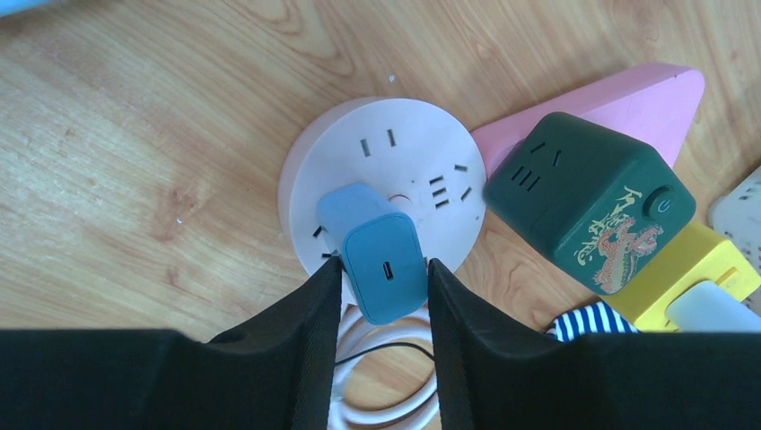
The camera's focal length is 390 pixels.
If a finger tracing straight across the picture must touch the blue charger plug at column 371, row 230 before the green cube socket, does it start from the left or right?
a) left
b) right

a

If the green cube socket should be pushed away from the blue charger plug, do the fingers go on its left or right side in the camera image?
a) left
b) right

a

